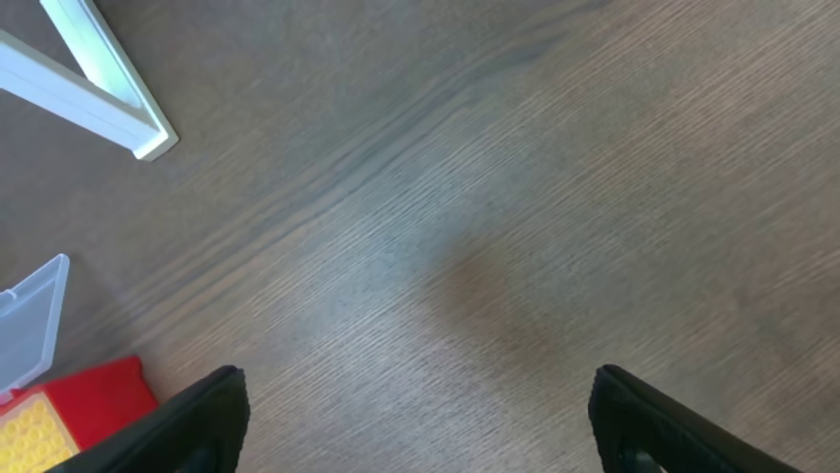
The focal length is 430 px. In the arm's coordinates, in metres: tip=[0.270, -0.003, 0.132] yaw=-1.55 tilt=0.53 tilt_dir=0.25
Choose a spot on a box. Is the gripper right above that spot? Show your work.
Box: pixel (92, 396)
Going straight down, the gripper lands at: (455, 297)
Offset right in the picture ≈ -0.193 m
Offset up in the picture ≈ -0.056 m
Picture right, in the arm's axes = (cos(yaw), sin(yaw)) = (cos(-1.55), sin(-1.55)) = (0.021, -1.000)
Picture up, in the arm's axes = (-sin(yaw), cos(yaw)) = (1.000, 0.021)
Move = offset right × picture right + offset up × picture up = -0.193 × (0.021, -1.000) + (-0.056) × (1.000, 0.021) = (-0.060, 0.192) m
Target = tip + move = (0.270, -0.003) + (-0.060, 0.192) = (0.210, 0.189) m
Distance to move = √((-0.060)² + 0.192²) = 0.201 m
Lined up (within 0.02 m)? 0.201 ≥ 0.02, so no
